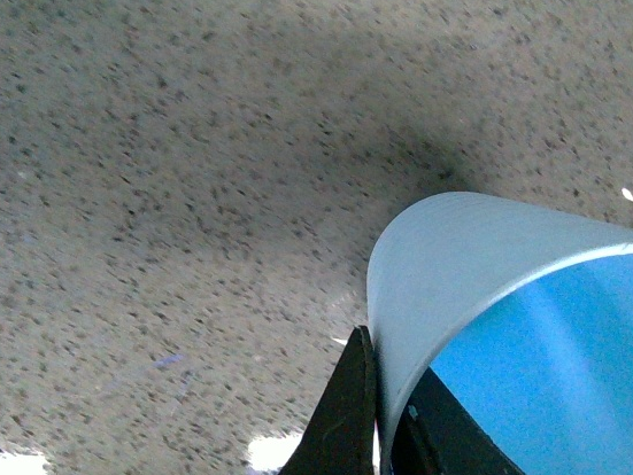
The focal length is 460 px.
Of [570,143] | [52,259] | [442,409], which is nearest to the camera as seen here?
[442,409]

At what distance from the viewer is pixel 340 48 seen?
0.523 ft

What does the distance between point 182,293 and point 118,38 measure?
0.278 feet

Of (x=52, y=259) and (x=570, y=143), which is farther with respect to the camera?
(x=570, y=143)

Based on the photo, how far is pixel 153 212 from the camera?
0.153 metres

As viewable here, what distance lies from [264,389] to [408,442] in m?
0.097

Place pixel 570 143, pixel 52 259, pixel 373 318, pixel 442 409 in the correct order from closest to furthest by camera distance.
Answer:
pixel 442 409
pixel 373 318
pixel 52 259
pixel 570 143

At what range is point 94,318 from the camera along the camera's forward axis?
5.97 inches

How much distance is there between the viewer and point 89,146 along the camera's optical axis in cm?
14.9

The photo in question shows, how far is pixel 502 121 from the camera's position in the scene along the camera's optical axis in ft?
0.552

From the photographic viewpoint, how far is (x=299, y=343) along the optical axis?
16.1 cm

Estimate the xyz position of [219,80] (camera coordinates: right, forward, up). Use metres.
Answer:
(-0.032, 0.154, 0.052)

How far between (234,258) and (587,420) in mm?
115

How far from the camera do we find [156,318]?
0.507 ft

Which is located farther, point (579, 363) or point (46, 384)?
point (46, 384)

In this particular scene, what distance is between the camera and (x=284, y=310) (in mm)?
160

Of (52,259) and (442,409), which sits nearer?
(442,409)

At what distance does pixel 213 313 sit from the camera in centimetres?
15.7

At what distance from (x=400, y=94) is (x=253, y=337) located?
10.0 centimetres

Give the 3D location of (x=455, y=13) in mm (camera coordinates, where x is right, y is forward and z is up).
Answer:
(50, 165, 81)

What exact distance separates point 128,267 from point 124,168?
0.033 metres

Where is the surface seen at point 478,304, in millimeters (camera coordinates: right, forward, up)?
(24, 66, -10)

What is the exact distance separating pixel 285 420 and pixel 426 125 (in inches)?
4.61
